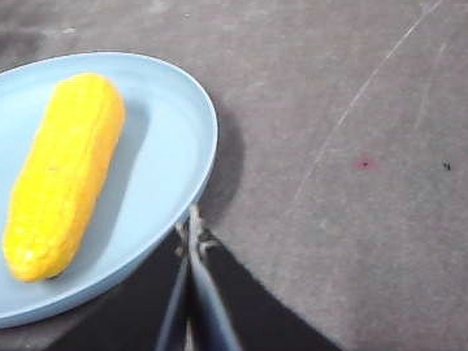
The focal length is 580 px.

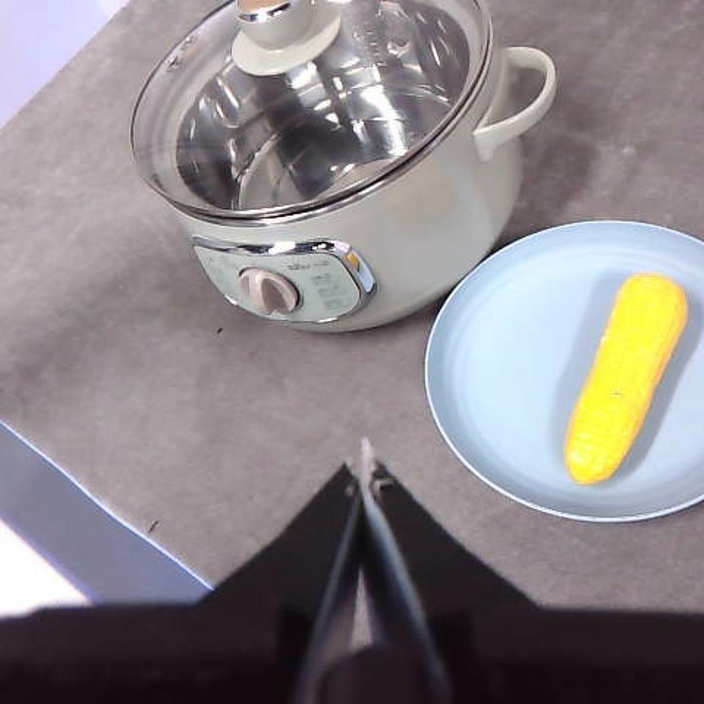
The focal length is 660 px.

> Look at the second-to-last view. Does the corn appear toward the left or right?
left
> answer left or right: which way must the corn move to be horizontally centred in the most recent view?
left
